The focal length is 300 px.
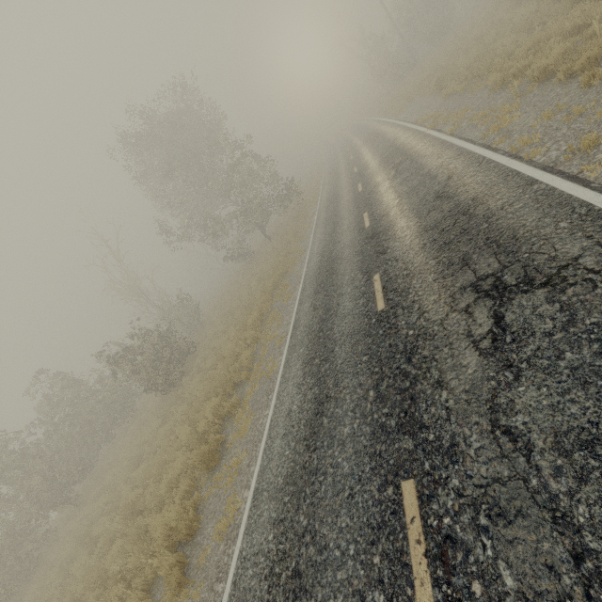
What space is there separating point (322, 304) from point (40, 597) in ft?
49.7

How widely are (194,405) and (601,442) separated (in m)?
13.2

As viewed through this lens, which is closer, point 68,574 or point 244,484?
point 244,484

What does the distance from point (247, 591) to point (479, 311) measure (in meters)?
5.36

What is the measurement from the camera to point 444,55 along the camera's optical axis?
71.7 ft

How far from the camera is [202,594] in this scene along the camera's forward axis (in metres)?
5.43

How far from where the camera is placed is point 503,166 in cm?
664

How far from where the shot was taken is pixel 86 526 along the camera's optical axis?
13.1 metres

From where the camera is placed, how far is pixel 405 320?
558 cm

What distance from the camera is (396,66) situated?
30.5 metres

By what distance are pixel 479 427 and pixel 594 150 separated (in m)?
5.29

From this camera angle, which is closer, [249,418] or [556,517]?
[556,517]

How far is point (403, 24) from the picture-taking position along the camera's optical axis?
28453 mm

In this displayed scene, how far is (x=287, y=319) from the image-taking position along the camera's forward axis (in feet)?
37.7

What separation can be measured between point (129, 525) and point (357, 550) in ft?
32.4

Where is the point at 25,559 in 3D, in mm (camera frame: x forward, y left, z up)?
(15727, 14375, -13490)

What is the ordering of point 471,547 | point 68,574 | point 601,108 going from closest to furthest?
1. point 471,547
2. point 601,108
3. point 68,574

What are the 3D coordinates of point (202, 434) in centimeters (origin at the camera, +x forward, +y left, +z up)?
(1012, 331, -448)

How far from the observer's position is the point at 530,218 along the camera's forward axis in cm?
497

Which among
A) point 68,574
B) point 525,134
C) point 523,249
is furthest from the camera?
point 68,574

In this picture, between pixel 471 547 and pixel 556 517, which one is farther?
pixel 471 547

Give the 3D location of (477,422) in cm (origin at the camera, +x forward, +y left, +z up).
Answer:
(343, -201, -139)
